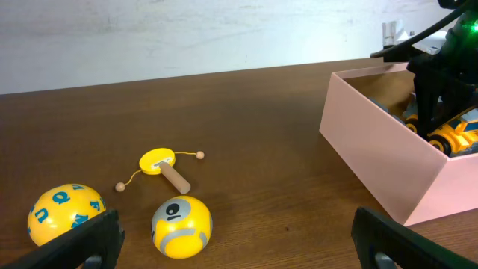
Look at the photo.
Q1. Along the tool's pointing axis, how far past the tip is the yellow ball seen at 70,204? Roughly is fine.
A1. 10 cm

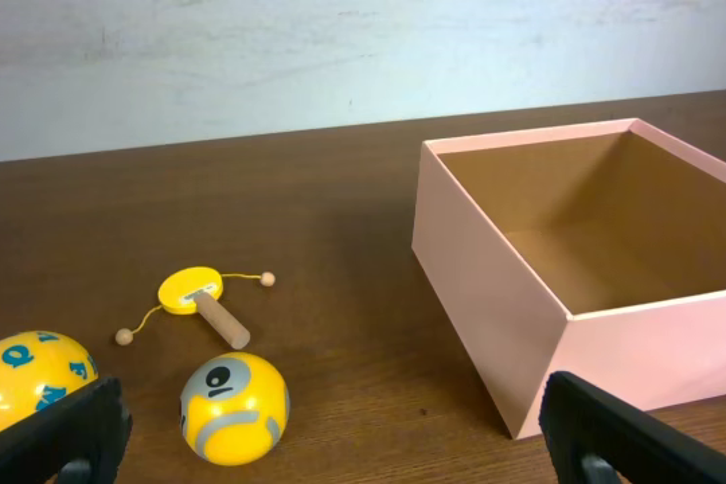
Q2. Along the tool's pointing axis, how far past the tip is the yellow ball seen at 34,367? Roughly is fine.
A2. 10 cm

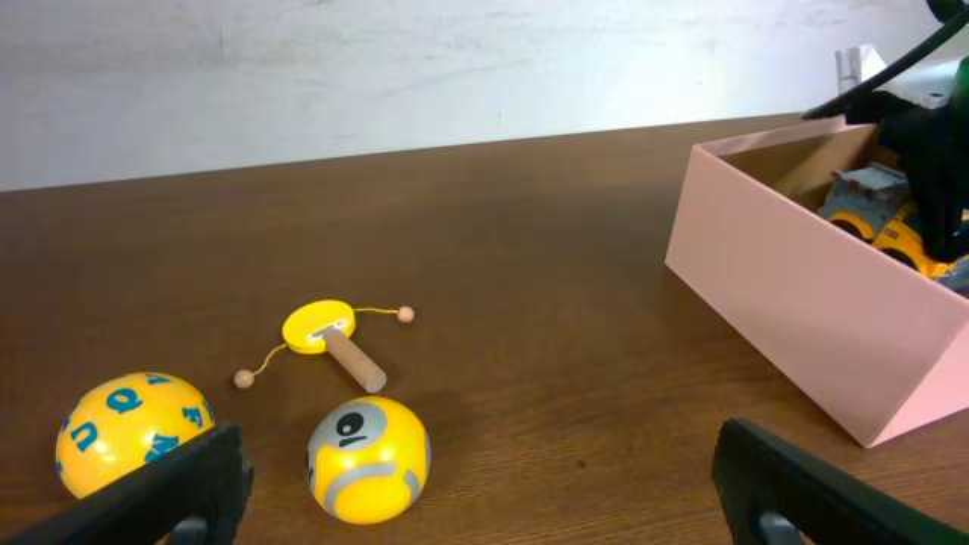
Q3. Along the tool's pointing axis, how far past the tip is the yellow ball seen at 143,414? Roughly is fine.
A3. 10 cm

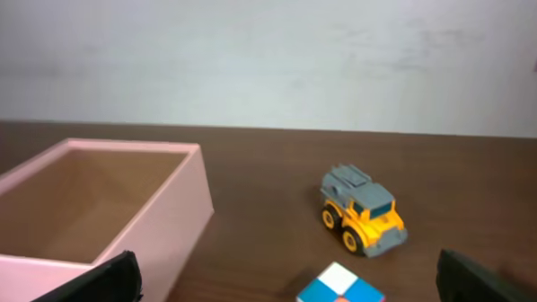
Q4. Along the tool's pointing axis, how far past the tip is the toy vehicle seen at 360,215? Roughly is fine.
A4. 19 cm

